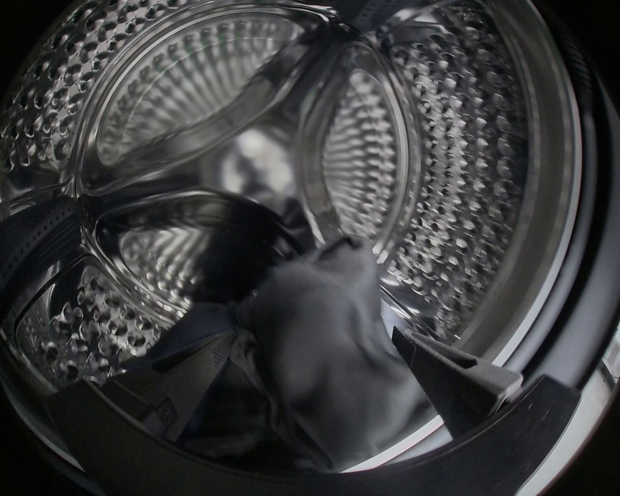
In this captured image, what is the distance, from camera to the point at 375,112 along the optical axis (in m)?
0.19

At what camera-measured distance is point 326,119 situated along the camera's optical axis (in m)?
0.16

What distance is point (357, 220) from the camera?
0.27 metres

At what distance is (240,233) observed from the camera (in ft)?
0.65

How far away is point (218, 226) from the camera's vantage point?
0.18m

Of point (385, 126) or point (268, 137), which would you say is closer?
point (268, 137)

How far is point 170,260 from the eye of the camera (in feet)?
0.61

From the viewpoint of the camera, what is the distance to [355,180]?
23.9 cm

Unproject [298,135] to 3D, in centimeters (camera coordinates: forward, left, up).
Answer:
(15.4, 1.3, 11.6)

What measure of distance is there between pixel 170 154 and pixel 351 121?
22.0 centimetres

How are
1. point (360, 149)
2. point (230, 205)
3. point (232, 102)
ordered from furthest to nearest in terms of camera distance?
point (360, 149) > point (230, 205) > point (232, 102)

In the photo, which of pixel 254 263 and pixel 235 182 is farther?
pixel 254 263

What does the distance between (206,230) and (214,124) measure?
11.8 centimetres

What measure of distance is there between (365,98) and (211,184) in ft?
0.77

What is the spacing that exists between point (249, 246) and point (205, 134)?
0.460 ft

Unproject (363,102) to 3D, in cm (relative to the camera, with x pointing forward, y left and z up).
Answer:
(18.4, -7.5, 20.5)

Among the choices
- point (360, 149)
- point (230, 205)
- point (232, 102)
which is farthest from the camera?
point (360, 149)

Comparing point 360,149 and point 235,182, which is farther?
point 360,149

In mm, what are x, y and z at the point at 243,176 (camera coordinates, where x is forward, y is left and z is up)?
(159, 69, 73)

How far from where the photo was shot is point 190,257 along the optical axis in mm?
196

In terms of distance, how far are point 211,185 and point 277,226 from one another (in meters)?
0.09

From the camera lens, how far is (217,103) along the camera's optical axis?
116 millimetres

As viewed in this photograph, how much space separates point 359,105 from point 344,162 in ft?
0.28
